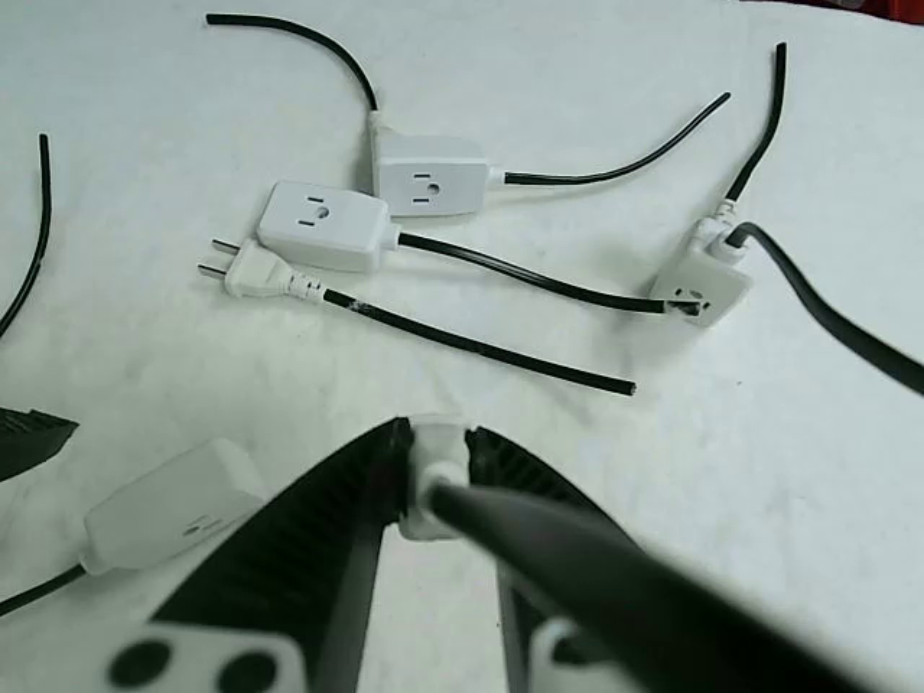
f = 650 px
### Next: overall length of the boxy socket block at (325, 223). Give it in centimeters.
Best guess, 5.5 cm.

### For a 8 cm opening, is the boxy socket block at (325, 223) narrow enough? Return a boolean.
True

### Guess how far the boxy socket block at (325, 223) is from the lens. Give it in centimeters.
It's roughly 26.5 cm from the lens.

